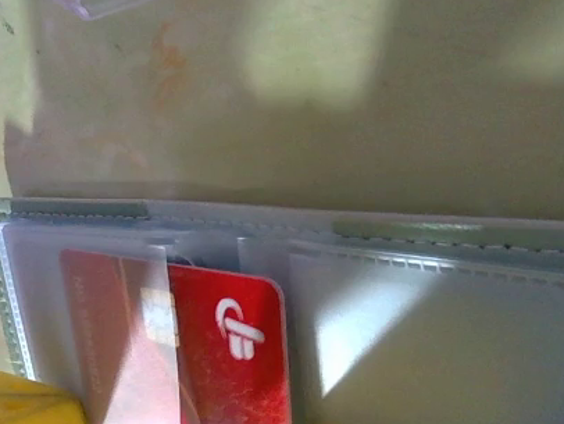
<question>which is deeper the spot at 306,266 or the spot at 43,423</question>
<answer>the spot at 43,423</answer>
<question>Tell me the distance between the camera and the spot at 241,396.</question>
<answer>9.0 centimeters</answer>
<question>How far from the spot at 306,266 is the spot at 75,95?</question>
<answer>6.4 centimeters</answer>
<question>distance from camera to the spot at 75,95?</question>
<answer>11.2 centimeters</answer>
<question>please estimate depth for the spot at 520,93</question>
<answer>6.7 centimeters</answer>
